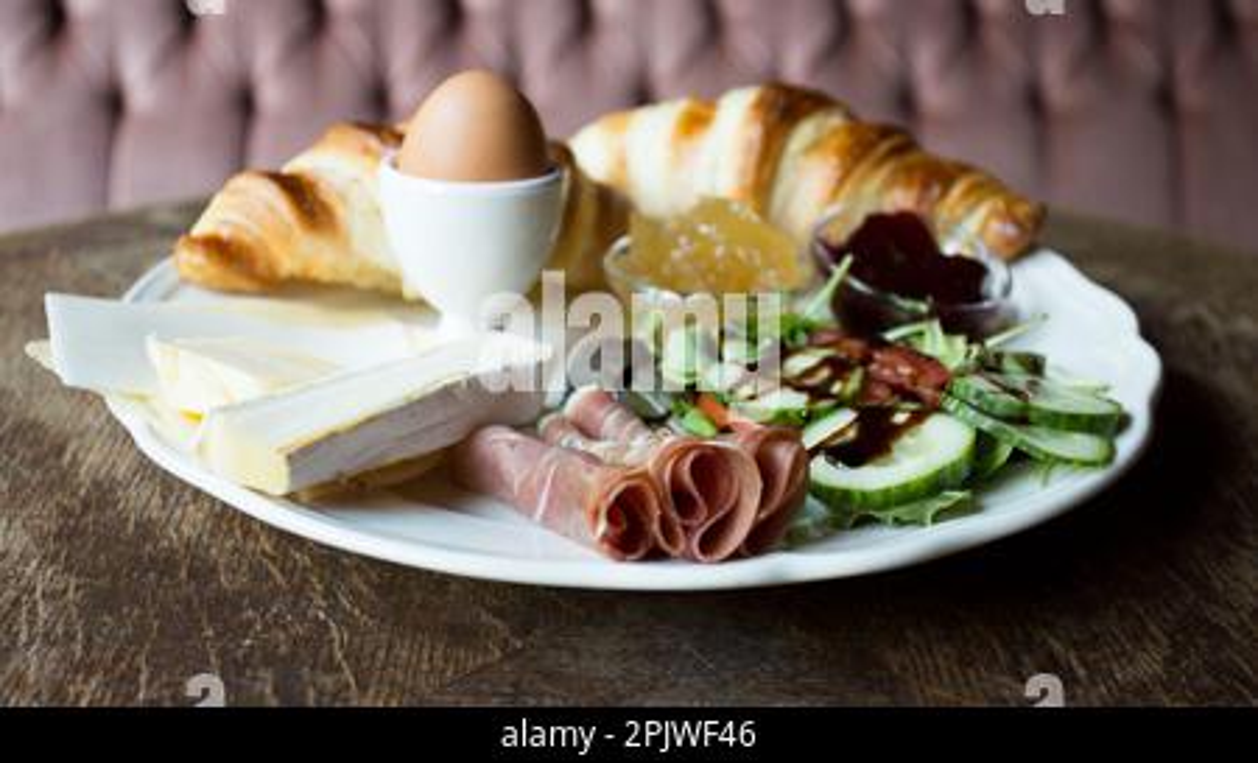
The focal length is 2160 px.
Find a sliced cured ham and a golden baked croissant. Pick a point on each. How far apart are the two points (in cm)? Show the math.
Sliced cured ham: at (563, 490), depth ≈ 50.8 cm
Golden baked croissant: at (795, 169), depth ≈ 75.2 cm
Gap in the image plane ≈ 12.4 cm
Depth gap = 75.2 - 50.8 = 24.4 cm
Distance = √(gap in the image plane² + depth gap²) = √(12.4² + 24.4²) = 27.4 cm
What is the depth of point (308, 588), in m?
0.503
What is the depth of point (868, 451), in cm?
53.2
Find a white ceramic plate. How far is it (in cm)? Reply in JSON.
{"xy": [848, 554], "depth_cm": 48.4}
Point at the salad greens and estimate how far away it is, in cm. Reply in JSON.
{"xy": [884, 409], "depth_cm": 54.8}
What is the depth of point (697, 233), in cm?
68.0
